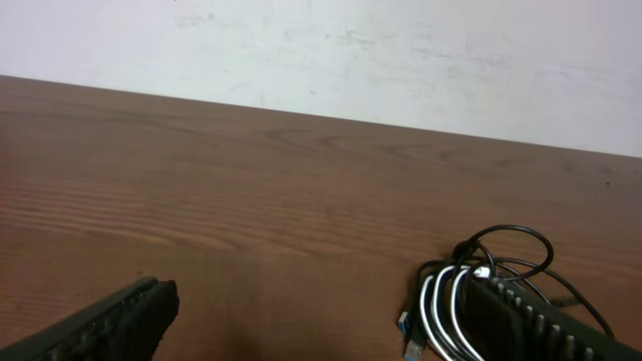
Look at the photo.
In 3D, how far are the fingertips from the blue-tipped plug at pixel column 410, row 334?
209 mm.
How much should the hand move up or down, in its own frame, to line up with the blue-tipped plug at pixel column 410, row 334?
159 mm down.
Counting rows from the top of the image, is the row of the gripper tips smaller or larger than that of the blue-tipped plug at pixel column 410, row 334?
Smaller.
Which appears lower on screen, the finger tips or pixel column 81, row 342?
Pixel column 81, row 342.
